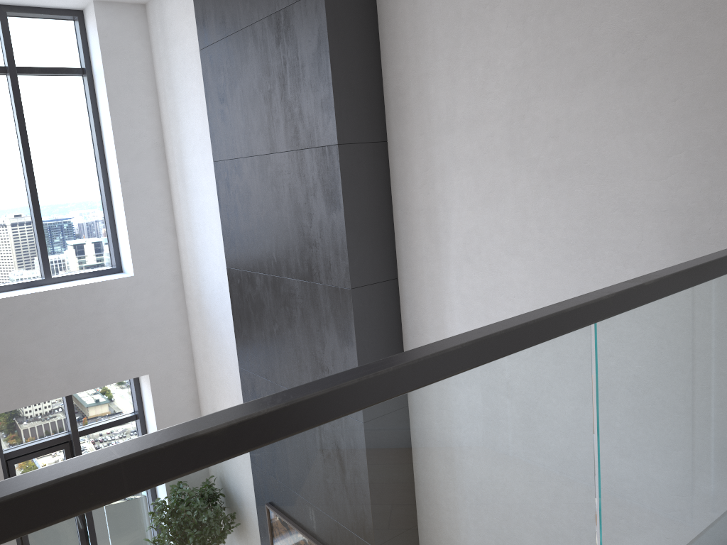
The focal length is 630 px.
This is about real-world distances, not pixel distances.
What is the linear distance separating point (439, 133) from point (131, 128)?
145 inches

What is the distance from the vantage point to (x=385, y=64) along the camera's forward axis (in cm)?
323

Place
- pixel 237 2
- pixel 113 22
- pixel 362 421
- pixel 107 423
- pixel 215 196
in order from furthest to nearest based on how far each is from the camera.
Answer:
pixel 107 423 → pixel 113 22 → pixel 215 196 → pixel 237 2 → pixel 362 421

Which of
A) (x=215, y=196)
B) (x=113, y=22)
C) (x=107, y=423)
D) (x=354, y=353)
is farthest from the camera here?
(x=107, y=423)

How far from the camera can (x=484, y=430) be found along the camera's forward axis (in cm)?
114

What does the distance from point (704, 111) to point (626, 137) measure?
0.28 m

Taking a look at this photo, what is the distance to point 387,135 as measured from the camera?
3.30 meters

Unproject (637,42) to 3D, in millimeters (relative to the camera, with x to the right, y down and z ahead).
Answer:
(944, -793, 2173)

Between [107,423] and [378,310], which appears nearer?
[378,310]

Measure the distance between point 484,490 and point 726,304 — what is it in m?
0.98

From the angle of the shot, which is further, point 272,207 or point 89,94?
point 89,94

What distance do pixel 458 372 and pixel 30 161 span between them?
5.52 m

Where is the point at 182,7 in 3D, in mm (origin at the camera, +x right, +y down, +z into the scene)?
(-1445, -2121, 5036)

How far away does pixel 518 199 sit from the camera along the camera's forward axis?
269cm

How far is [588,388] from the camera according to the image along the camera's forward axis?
4.38 feet

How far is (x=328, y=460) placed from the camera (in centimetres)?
94

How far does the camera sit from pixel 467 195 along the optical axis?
9.59ft

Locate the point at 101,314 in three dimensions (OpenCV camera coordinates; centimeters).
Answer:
(-234, 37, 564)

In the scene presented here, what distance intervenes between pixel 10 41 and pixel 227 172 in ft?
8.95

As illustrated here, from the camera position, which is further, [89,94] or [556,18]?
[89,94]

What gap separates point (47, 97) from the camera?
5.65 metres

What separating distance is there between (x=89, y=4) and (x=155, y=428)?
154 inches

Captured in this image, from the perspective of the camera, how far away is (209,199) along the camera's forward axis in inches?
207
